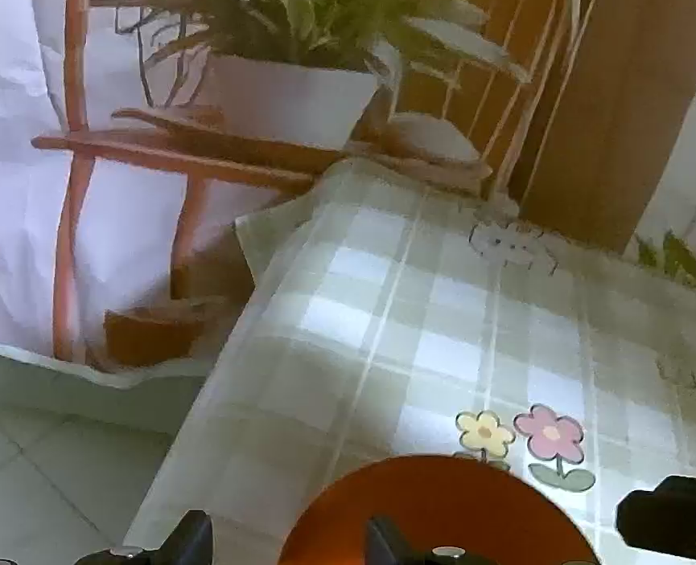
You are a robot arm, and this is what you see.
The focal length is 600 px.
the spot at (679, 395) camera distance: 34.1cm
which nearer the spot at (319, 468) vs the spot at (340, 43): the spot at (319, 468)
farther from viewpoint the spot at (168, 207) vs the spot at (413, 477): the spot at (168, 207)
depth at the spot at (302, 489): 23.5cm
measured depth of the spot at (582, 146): 48.9cm
